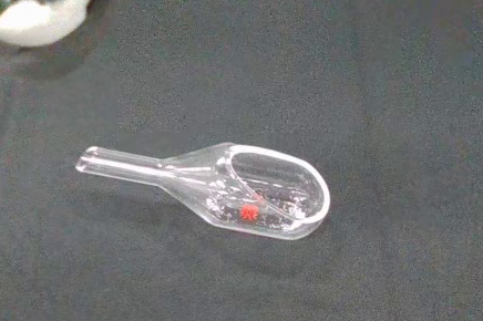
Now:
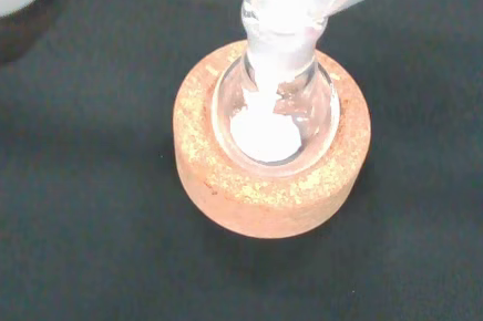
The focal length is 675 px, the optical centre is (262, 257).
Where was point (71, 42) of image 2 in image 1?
out of view
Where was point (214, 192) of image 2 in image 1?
out of view
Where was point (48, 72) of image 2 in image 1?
out of view
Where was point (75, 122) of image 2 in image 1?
out of view
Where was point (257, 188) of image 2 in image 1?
out of view
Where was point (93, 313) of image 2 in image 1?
out of view
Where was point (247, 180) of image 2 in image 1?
out of view
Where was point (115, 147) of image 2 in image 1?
out of view
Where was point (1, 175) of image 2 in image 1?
out of view
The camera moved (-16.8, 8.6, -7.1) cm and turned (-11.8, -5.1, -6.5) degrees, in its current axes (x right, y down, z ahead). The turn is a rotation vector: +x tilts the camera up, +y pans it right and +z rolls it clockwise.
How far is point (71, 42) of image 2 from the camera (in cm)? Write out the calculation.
Match in image 1: out of view, so can't triangulate
Depth by eye ≈ 30.8 cm
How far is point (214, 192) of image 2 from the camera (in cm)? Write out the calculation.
Match in image 1: out of view, so can't triangulate
Depth by eye ≈ 25.8 cm
